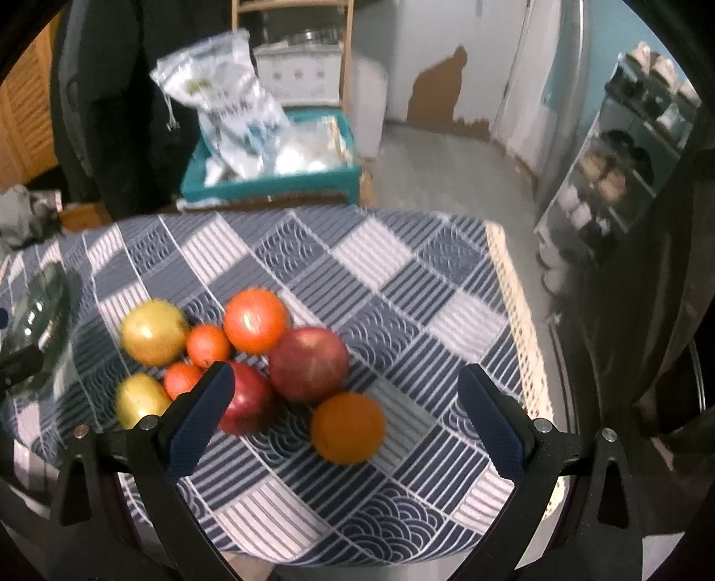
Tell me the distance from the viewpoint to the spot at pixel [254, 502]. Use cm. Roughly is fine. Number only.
18

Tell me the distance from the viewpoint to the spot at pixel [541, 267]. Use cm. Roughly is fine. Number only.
86

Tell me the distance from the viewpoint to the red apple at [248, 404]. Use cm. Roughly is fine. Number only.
20

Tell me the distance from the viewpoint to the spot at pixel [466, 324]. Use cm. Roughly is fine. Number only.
29

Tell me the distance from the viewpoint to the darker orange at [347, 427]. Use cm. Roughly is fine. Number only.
19

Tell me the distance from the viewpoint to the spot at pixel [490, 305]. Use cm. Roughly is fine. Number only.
30

